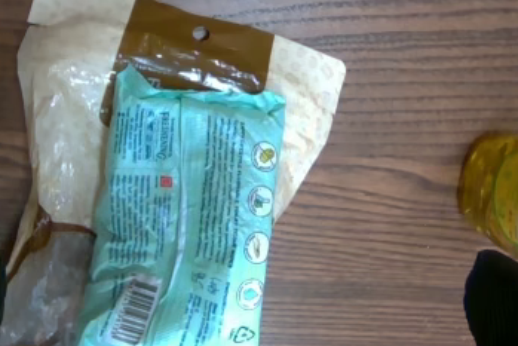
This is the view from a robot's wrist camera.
[request] In the frame, are the gripper jaws left or right of the teal packet?
a) left
b) right
[reply] b
[request] Would the gripper's fingertips be past the teal packet after a 37 mm push forward?
a) No
b) Yes
[reply] a
